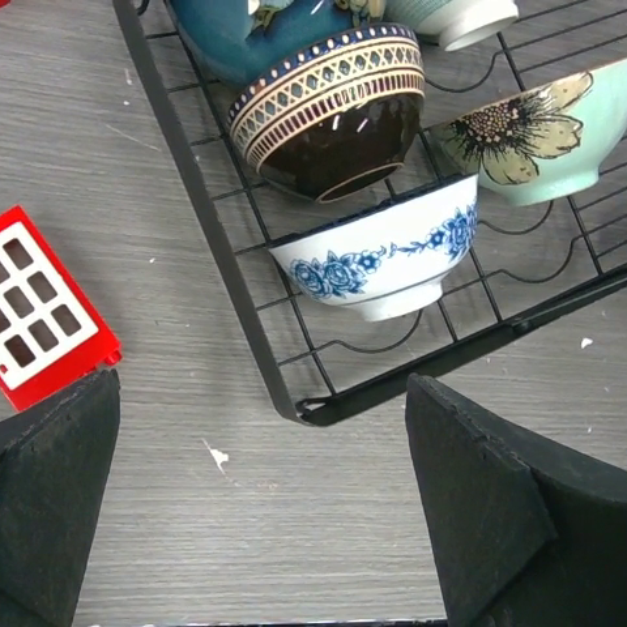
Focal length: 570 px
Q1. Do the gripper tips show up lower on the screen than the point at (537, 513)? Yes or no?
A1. no

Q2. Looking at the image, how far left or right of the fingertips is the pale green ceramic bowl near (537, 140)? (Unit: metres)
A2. right by 0.15 m

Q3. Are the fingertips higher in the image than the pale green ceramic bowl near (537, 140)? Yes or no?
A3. no

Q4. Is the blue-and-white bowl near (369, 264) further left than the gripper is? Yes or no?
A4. no

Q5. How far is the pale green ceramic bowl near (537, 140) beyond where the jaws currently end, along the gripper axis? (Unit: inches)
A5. roughly 7 in

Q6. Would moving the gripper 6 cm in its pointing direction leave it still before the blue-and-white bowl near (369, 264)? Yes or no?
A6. yes

